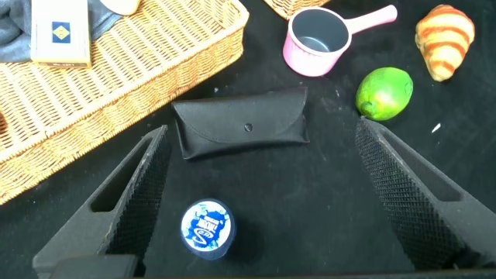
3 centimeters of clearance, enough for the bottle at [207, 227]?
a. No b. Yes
a.
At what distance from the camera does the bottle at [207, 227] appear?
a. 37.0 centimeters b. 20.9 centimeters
b.
